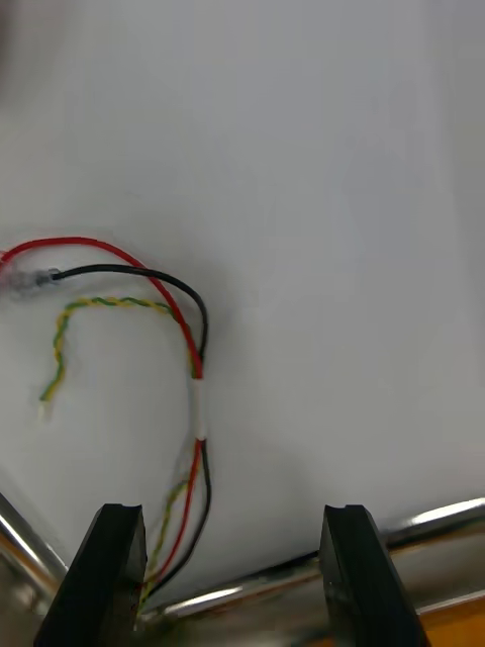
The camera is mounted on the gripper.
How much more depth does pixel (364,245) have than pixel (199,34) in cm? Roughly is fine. Roughly 2cm.
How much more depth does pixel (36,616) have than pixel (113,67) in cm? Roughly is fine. Roughly 6cm.
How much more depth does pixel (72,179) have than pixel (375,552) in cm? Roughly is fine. Roughly 2cm.
